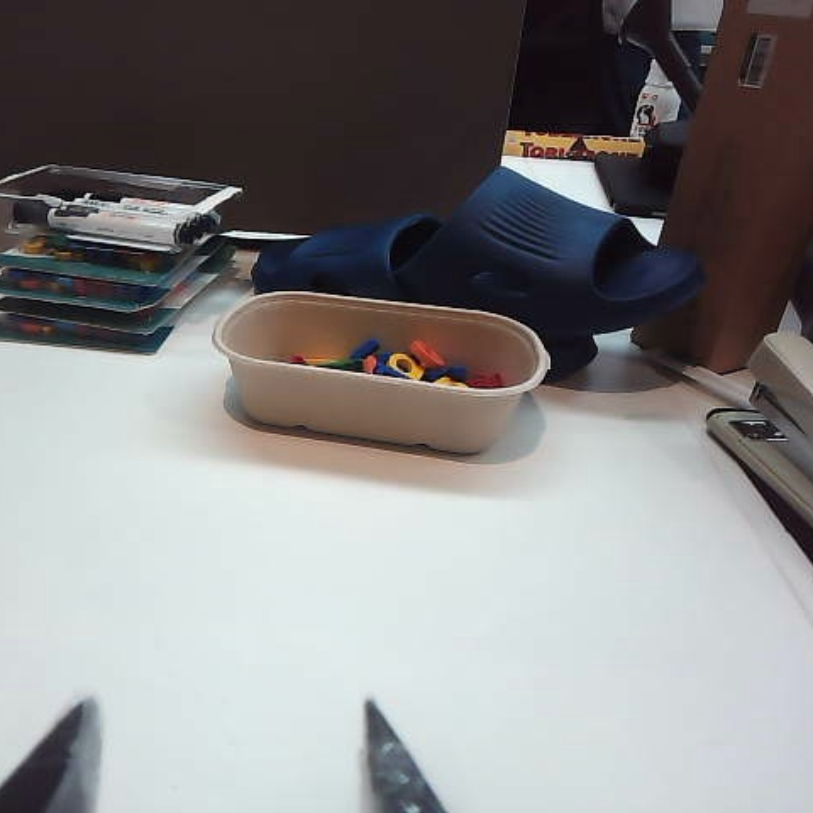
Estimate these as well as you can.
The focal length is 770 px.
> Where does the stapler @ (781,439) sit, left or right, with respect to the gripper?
right
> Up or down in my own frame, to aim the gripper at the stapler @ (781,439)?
down
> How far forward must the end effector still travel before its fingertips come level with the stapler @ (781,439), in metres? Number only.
0.298
